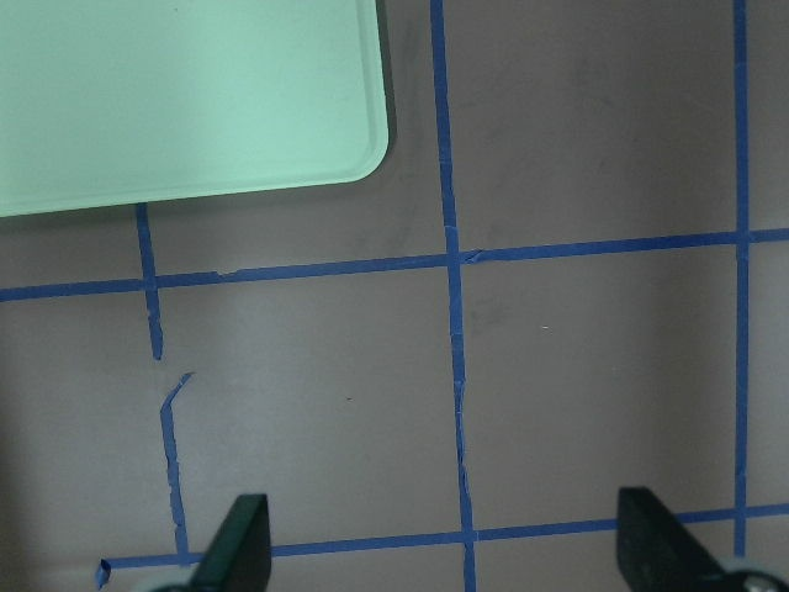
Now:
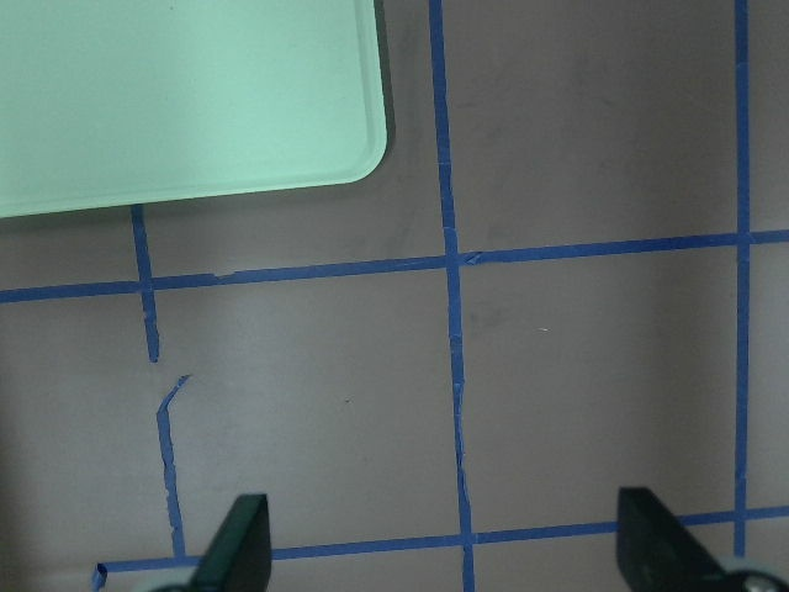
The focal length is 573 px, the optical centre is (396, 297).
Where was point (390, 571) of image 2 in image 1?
[391, 568]
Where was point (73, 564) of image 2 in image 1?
[76, 560]
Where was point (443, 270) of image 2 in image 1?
[444, 269]
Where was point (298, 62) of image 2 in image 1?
[301, 62]
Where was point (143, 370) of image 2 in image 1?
[147, 368]
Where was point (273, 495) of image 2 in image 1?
[274, 492]
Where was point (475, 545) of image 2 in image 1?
[476, 543]
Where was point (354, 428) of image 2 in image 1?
[356, 426]
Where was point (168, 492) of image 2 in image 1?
[171, 489]
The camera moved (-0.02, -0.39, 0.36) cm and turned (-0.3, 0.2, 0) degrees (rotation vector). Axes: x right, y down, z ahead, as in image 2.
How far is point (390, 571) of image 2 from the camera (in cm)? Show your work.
Match in image 1: (391, 568)
Lens distortion: small
With the camera's turn undone = (391, 568) rotated by (0.3, -0.2, 0) degrees = (389, 564)
Parallax in y = 564 - 571 = -7 px, too small to triangulate
Depth ≈ 49.6 cm
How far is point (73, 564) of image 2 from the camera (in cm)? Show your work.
Match in image 1: (76, 560)
Lens distortion: small
With the camera's turn undone = (76, 560) rotated by (0.3, -0.2, 0) degrees = (74, 557)
Parallax in y = 557 - 564 = -7 px, too small to triangulate
Depth ≈ 48.4 cm
